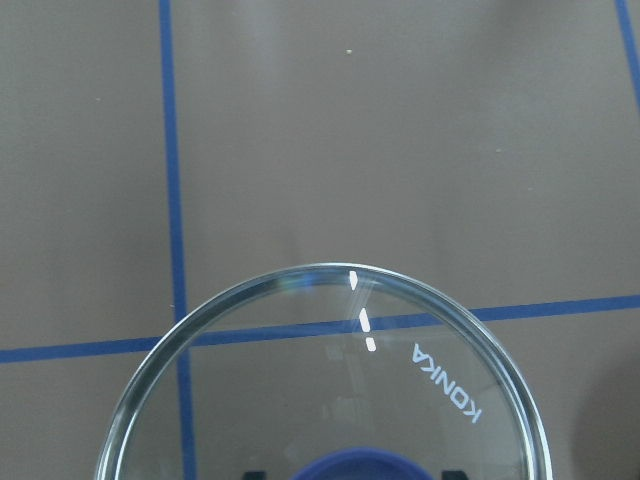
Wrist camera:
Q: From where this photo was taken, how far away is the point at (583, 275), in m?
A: 0.372 metres.
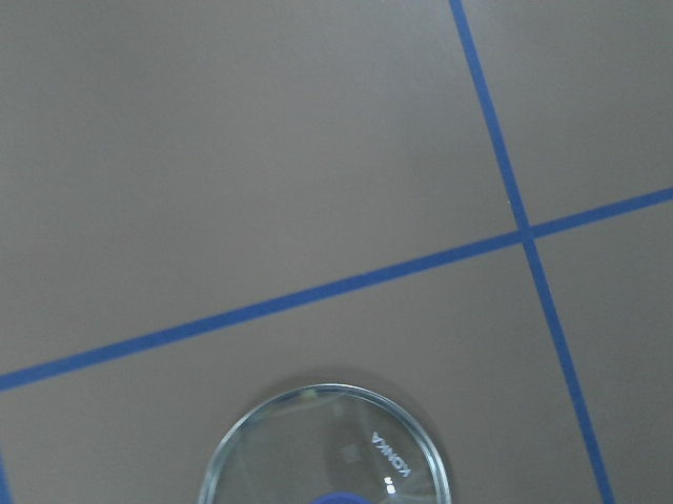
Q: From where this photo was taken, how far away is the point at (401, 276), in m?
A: 0.363 metres.
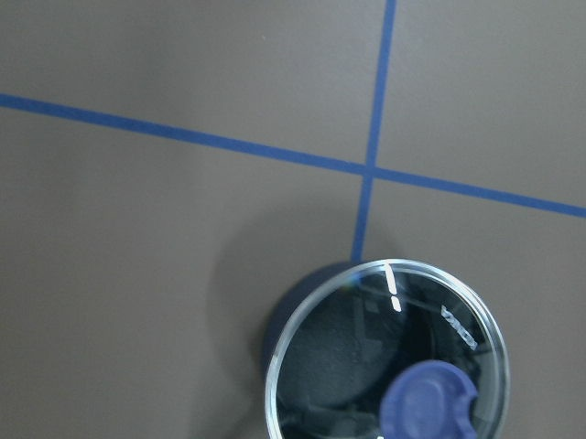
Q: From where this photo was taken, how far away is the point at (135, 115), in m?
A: 0.340 metres.
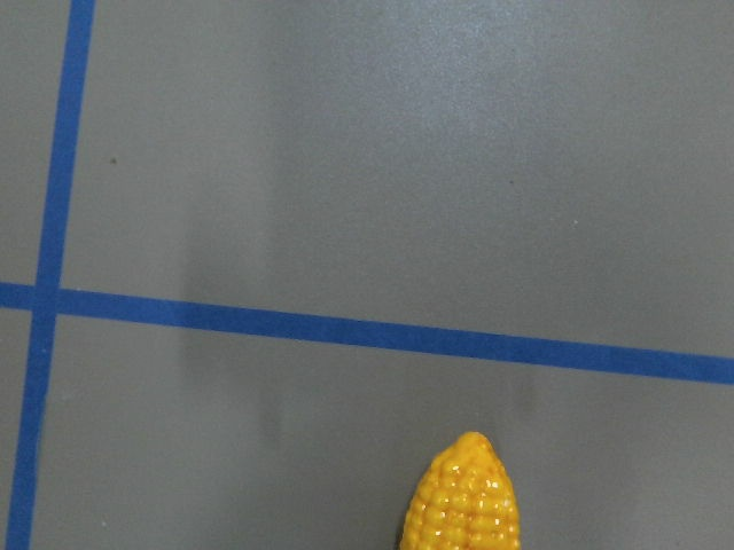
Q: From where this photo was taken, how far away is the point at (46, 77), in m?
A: 0.211 metres.
